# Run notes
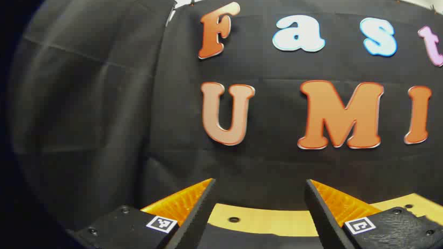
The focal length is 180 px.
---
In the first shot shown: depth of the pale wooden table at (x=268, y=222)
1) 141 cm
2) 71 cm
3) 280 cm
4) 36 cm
2)
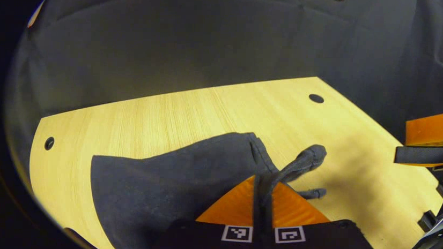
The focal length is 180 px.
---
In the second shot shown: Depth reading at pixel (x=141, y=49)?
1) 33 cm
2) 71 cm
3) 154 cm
1)
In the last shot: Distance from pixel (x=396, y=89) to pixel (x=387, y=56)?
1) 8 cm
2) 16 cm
2)
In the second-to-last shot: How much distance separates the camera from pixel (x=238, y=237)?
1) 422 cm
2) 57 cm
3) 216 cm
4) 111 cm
2)
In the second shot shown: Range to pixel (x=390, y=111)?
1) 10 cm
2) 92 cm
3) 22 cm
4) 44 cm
4)
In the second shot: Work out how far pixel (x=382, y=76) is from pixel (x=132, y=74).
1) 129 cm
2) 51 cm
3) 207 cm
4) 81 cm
4)
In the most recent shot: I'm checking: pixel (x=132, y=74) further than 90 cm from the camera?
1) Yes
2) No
2)
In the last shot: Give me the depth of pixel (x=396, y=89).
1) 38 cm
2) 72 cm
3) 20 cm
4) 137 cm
1)
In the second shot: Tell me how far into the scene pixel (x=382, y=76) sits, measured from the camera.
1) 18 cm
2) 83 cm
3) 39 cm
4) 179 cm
3)
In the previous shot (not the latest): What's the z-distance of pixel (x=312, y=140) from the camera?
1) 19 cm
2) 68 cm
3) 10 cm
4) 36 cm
2)
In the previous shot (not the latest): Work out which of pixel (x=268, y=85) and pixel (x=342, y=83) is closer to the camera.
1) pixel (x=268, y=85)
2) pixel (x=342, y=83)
2)
